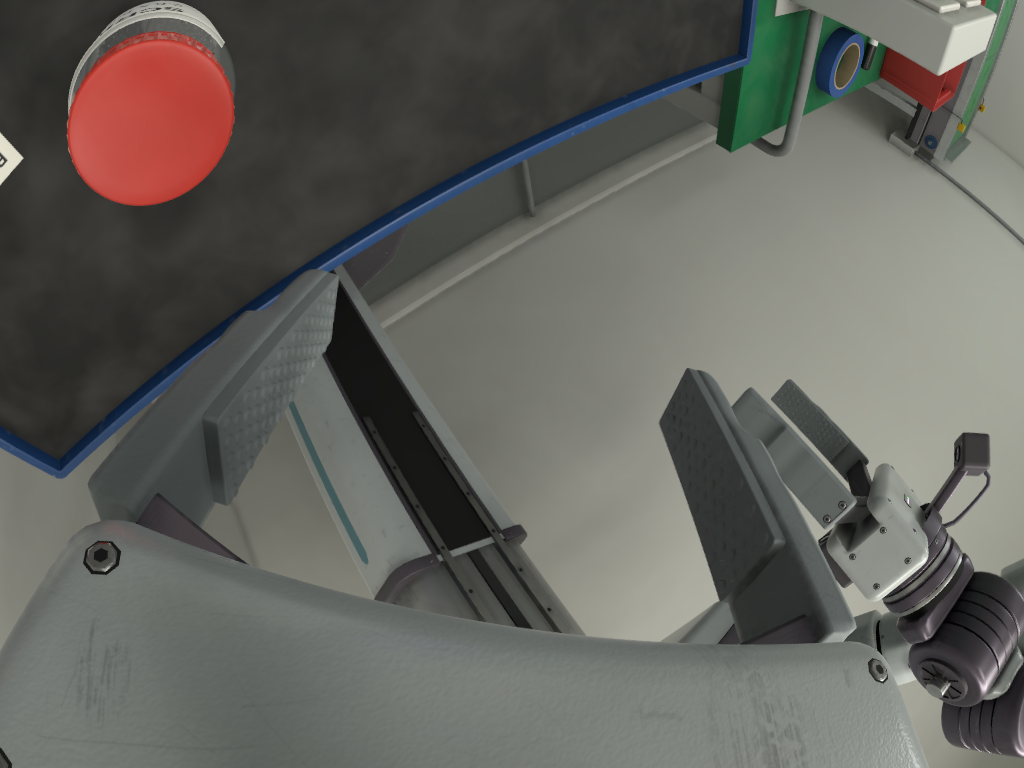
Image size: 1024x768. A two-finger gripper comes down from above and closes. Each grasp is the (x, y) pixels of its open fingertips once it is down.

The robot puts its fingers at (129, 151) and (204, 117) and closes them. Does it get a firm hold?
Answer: No

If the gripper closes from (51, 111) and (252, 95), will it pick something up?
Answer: Yes

